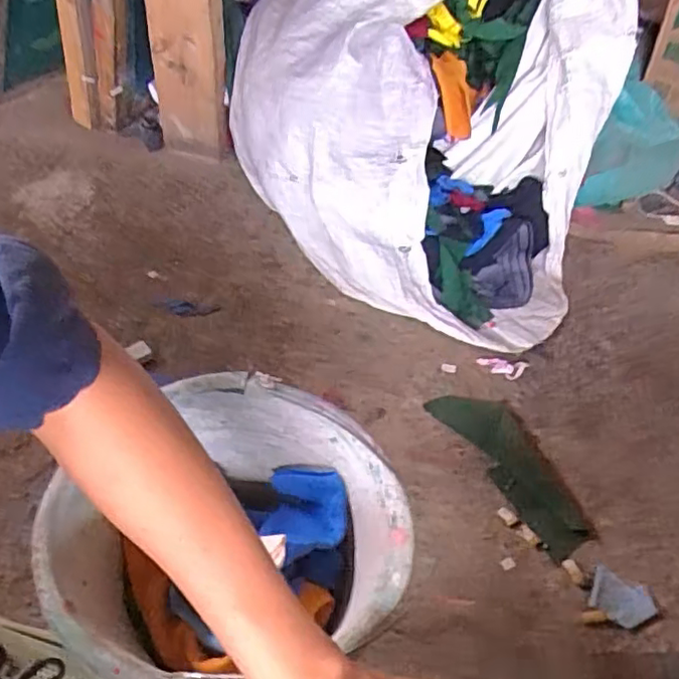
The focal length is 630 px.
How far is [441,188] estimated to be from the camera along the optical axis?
0.869 metres

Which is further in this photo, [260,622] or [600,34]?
[600,34]

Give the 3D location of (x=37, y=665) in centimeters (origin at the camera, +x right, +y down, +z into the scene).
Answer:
(-21.4, 23.1, 42.8)

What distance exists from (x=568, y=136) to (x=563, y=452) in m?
0.433

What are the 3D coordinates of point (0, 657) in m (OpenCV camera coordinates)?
(-0.239, 0.224, 0.423)

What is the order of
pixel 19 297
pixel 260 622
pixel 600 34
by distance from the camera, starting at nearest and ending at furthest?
pixel 19 297, pixel 260 622, pixel 600 34

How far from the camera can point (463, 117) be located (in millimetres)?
900

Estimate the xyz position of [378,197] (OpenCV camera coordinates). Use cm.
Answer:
(4.8, -18.0, 80.9)

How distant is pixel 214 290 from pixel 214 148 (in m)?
0.309

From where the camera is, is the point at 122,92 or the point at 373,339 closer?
the point at 373,339

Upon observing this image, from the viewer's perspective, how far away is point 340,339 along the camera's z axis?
772mm

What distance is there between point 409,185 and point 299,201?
143 mm

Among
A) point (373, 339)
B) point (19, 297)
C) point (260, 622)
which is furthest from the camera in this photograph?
point (373, 339)

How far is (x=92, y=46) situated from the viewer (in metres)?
0.995

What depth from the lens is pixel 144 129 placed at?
1.087 meters

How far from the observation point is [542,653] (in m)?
0.543

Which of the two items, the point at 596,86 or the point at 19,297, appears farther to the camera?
the point at 596,86

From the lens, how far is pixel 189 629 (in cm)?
47.3

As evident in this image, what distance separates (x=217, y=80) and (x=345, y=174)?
1.031ft

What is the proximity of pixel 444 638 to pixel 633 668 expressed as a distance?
15.5 centimetres

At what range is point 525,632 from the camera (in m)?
0.554

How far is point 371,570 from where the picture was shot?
0.436 meters

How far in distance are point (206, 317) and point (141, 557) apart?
14.21 inches
